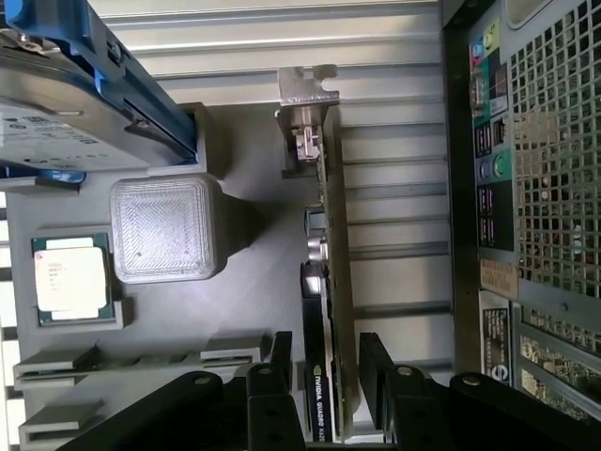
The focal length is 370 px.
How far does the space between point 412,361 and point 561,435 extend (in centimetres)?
17.2

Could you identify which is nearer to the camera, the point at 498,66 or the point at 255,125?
the point at 498,66

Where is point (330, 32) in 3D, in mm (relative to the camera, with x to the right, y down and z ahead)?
(19, -129, 242)

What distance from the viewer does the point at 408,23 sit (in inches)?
9.47

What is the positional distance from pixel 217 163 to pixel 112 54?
114 mm

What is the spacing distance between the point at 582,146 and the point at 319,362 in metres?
0.137

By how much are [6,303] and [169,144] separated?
6.83 inches

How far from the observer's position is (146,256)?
3.93 inches

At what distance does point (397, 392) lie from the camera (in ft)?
0.323

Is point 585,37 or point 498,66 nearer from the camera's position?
point 585,37

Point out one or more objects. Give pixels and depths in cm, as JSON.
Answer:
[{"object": "processor chip", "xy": [74, 276], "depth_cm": 22.2}, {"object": "grey fixture tray", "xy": [254, 301], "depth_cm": 23.9}, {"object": "gpu", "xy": [329, 283], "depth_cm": 16.5}, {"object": "hard drive", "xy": [56, 104], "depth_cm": 11.9}]

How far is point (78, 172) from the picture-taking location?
0.228 meters

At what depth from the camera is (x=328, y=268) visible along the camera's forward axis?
164 millimetres

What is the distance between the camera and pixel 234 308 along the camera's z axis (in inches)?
9.41

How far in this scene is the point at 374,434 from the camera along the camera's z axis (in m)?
0.250

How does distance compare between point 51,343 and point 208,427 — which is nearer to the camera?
point 208,427

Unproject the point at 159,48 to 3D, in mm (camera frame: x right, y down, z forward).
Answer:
(-93, -118, 240)

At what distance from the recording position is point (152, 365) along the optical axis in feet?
0.749
